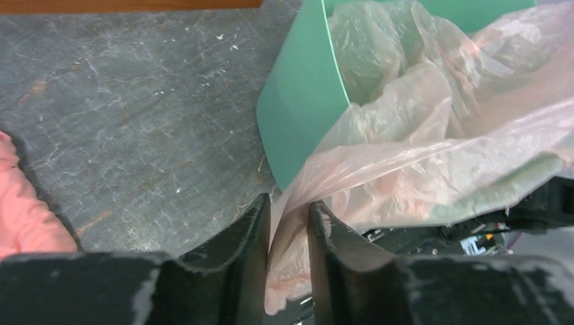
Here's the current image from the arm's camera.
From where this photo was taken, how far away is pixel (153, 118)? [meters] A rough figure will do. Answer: 0.38 meters.
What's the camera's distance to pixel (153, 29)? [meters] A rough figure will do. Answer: 0.39 meters.
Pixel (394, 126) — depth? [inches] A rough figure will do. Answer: 7 inches.
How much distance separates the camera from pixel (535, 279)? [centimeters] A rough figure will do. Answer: 3 centimeters.
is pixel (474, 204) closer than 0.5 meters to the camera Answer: Yes.
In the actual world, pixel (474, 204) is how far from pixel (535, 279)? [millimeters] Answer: 184 millimeters.
